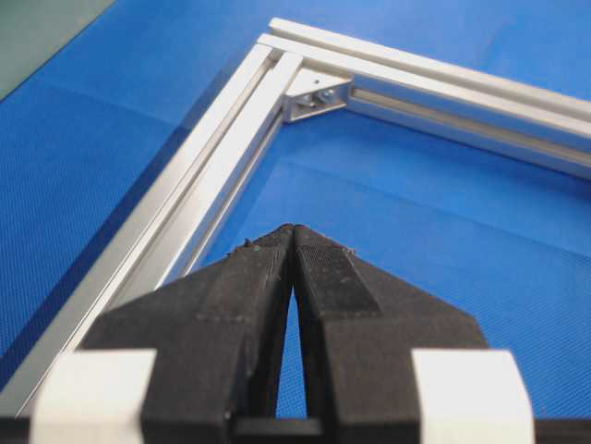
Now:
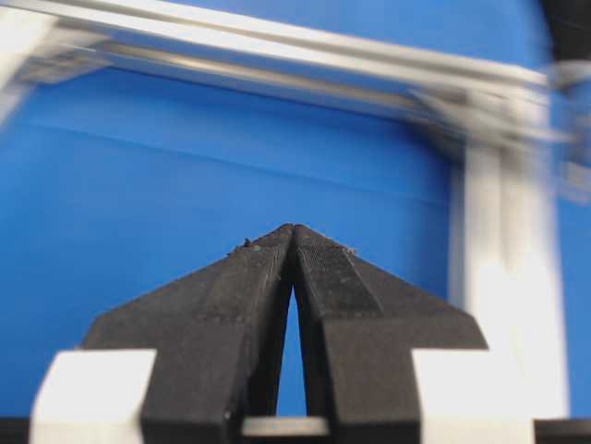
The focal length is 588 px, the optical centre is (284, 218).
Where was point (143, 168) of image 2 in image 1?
[388, 215]
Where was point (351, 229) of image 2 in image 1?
out of view
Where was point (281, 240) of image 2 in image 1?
on the gripper
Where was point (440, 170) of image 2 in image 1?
out of view
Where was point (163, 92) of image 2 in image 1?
[401, 141]
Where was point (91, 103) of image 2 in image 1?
[334, 145]
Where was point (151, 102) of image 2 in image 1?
[390, 149]
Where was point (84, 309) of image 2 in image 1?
hidden
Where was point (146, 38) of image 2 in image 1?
[392, 87]
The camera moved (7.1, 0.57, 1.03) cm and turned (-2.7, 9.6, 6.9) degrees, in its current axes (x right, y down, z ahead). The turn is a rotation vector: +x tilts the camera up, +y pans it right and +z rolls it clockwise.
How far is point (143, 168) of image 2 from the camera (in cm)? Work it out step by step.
Match in image 1: (388, 215)
Lens distortion: small
With the camera's turn undone = (388, 215) rotated by (2.7, -9.6, -6.9) degrees = (286, 181)
Parallax in x = 286 - 143 = 143 px
Pixels from centre = 286 - 284 = 2 px
Depth = (focal length · move right - pixels from centre · move ahead) / parallax = (588 · 7.1 - 2 · 1.03) / 143 = (4174.8 - 2.06) / 143 = 4172.74 / 143 = 29.2 cm
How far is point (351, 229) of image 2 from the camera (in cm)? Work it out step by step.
Match in image 1: out of view, so can't triangulate
Depth by eye ≈ 28.2 cm
